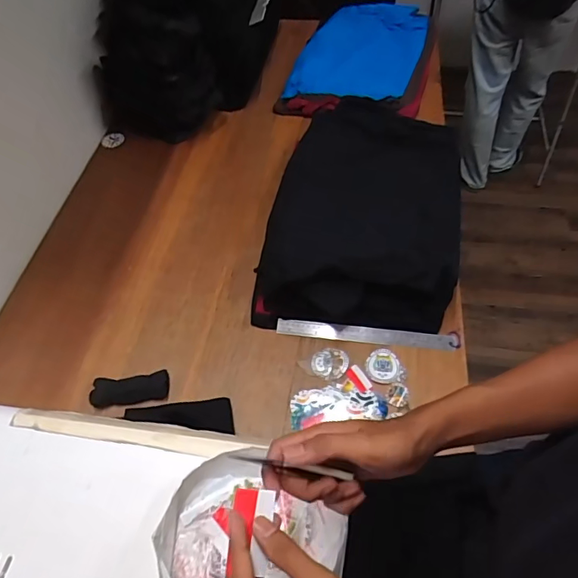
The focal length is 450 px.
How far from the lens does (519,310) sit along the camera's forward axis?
173.8 centimetres

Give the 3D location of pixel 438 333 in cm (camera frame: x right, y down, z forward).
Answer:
(27.7, 8.3, 81.7)

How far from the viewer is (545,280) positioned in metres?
1.776

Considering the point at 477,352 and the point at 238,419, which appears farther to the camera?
the point at 477,352

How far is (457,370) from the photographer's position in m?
0.796

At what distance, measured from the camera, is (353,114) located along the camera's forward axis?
3.370 feet

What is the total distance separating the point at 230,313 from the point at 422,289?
36.2 cm

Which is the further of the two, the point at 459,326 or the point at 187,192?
the point at 187,192

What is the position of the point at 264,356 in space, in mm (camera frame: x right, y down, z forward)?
(-44, 121, 815)

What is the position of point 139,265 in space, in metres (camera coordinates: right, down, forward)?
(-0.315, -0.050, 0.962)

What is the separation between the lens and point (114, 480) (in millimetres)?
542

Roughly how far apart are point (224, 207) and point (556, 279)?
57.02 inches

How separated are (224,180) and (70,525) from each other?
2.565 ft

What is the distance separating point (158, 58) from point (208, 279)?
0.502 m

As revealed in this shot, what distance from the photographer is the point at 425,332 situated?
0.814m

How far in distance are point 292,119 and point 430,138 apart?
366mm

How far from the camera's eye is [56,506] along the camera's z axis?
530 millimetres

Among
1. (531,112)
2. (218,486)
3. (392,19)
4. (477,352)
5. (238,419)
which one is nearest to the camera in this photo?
(218,486)

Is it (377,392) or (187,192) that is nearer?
(377,392)

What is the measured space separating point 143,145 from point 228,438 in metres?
0.884

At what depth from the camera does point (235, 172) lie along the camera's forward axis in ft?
3.627

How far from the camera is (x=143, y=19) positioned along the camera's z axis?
95.7 cm

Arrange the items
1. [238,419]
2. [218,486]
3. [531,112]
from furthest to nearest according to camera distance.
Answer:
[531,112] > [238,419] > [218,486]
